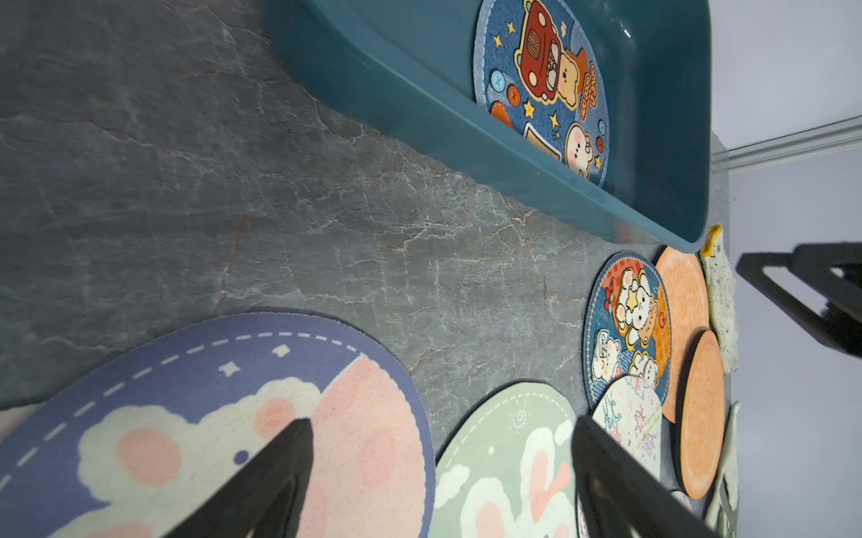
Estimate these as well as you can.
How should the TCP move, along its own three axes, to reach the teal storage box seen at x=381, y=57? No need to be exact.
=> 1 inch to the left, then 4 inches up, then 2 inches forward.
